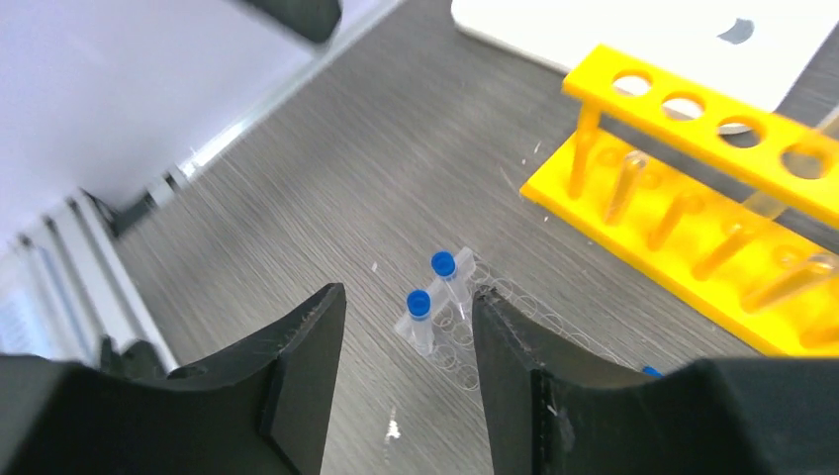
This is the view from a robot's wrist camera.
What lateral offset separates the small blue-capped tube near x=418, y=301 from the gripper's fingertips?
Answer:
0.5 centimetres to the right
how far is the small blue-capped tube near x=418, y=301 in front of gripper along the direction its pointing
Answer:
about 4.2 centimetres
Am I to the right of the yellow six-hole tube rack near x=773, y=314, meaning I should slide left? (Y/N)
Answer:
N
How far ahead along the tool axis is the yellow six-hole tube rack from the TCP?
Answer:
about 4.6 centimetres
